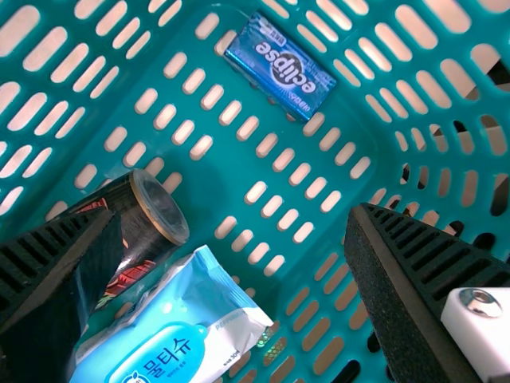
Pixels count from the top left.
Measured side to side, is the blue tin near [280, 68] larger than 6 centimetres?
no

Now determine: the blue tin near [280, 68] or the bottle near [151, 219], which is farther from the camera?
The blue tin is further away.

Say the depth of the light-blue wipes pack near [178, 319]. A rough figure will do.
Roughly 21 centimetres from the viewpoint.

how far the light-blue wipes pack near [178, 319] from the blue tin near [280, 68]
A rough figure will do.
Approximately 19 centimetres.

